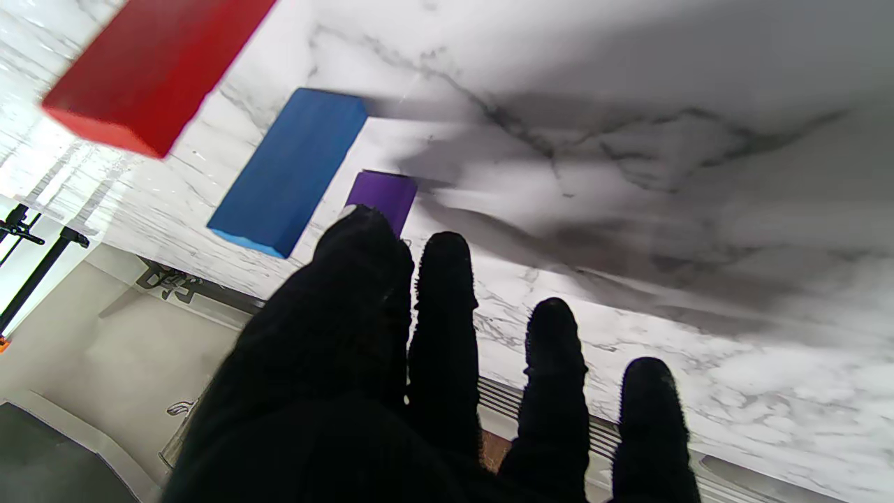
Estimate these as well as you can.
- Imagine the robot picked up the purple domino seen at (x=383, y=191) and placed it at the red domino seen at (x=126, y=98). Would it have moved the object closer to the camera or farther from the camera?
- Closer
- The spot occupied by the blue domino seen at (x=271, y=200) is where the purple domino seen at (x=383, y=191) needs to end up; what move in the camera's left/right, up/down and forward/back directions gets it there?
- Left by 0.022 meters; down by 0.007 meters; back by 0.026 meters
- Is the width of the blue domino seen at (x=271, y=200) small enough for fingers that open to 0.03 meters?
- Yep
- Which horizontal direction does the purple domino seen at (x=383, y=191) take toward the red domino seen at (x=126, y=98) in this image, right or left?
- Left
